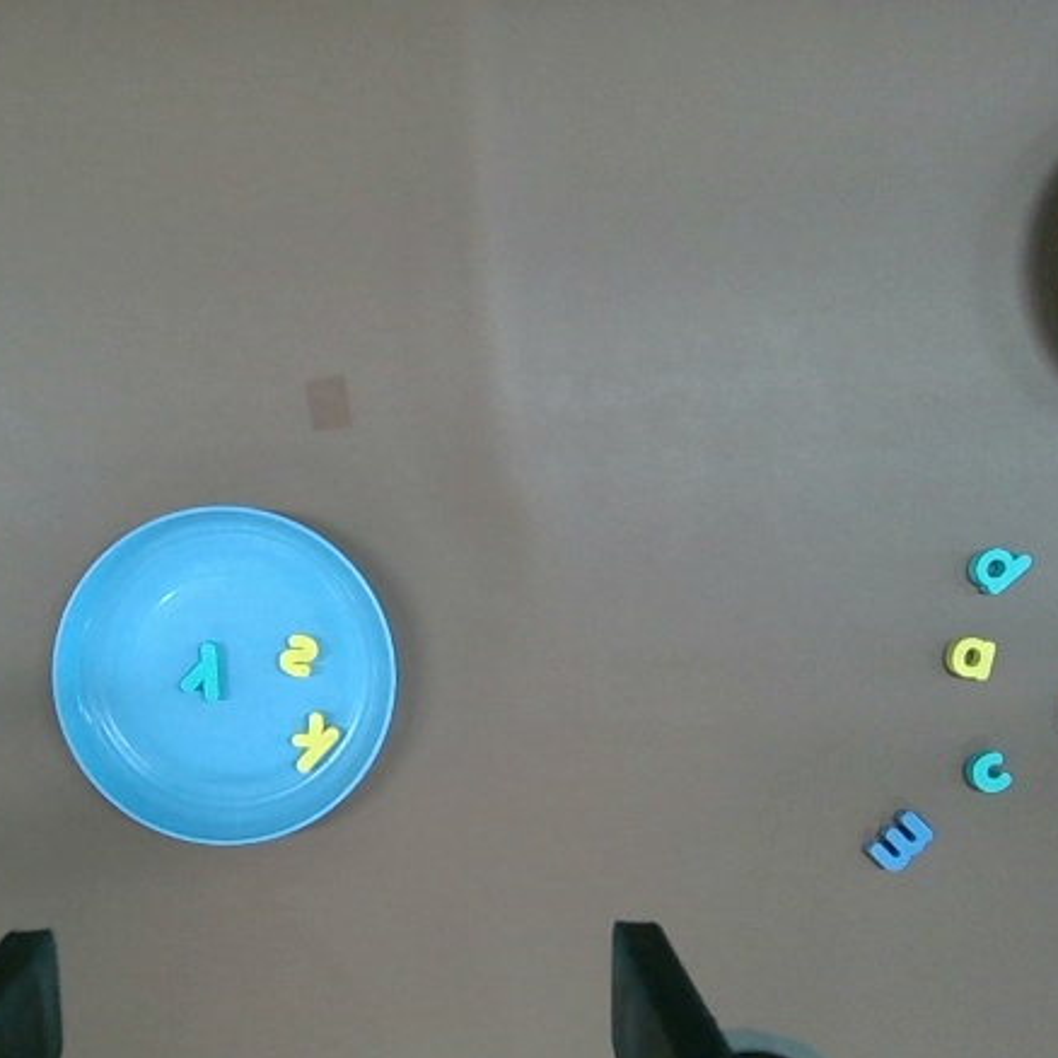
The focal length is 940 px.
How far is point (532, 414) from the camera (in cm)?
55.4
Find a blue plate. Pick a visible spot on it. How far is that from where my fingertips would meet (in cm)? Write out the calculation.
Where the fingertips would meet: at (340, 944), depth ≈ 16.4 cm
Blue plate: at (189, 699), depth ≈ 55.9 cm
Ahead = object depth − fingertip depth = 55.9 − 16.4 = 39.5 cm
Right of the fingertips ≈ -11.5 cm
Down from the fingertips ≈ 0.3 cm
Total distance = √(ahead² + right² + down²) = √(39.5² + (-11.5)² + 0.3²) = 41.1 cm
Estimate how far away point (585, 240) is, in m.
0.546
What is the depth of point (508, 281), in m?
0.547
